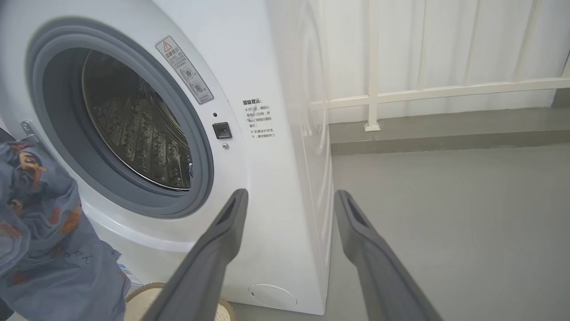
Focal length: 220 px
The camera is separated from the point at column 220, row 150 by 29.8 cm.
The distance between the lens and the point at column 332, row 147 is 97.1 cm.
In this image, the depth of the point at column 255, row 85 is roughly 22.1 cm.
The range from the camera to the point at column 444, row 190 is 69.8 cm.
The depth gap between the point at column 269, row 108 and the farther point at column 323, row 203 is 23.7 cm.
